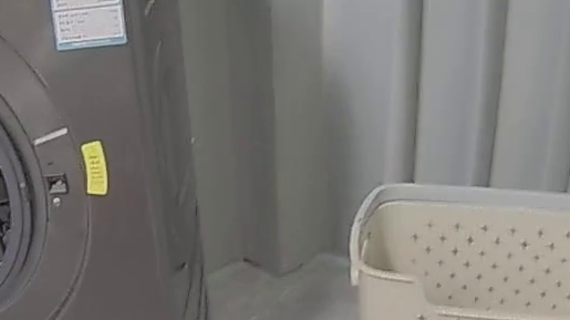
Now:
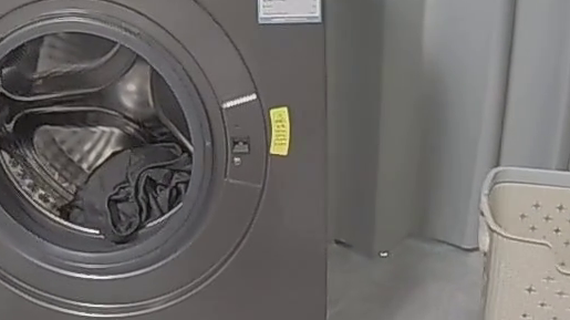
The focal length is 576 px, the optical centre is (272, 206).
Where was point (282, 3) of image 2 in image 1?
[81, 25]
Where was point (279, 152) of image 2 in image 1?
[97, 190]
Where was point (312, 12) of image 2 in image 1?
[115, 33]
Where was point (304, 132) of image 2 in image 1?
[121, 168]
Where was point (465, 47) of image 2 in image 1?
[365, 49]
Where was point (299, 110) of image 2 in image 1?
[112, 144]
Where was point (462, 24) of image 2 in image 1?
[360, 26]
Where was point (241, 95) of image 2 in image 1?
[52, 130]
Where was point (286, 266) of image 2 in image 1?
[125, 312]
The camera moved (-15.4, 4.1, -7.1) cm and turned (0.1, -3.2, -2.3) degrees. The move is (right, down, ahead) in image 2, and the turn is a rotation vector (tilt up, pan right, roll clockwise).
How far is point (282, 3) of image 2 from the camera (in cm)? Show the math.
In image 1: (81, 25)
Lens distortion: too large to triangulate
Depth ≈ 59.0 cm
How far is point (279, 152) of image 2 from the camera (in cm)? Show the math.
In image 1: (97, 190)
Lens distortion: small
Corrected for the turn = (97, 190) rotated by (-0.1, 3.2, 2.3) degrees = (132, 185)
Disparity in x = 132 − 279 = -147 px
Pixels from centre = 132 − 272 = -140 px
Depth = (focal length × move right − pixels from centre × move ahead) / disparity = (576 × (-15.4) − (-140) × (-7.1)) / (-147) = (-8870.4 − 994) / (-147) = -9864.4 / (-147) = 67.1 cm
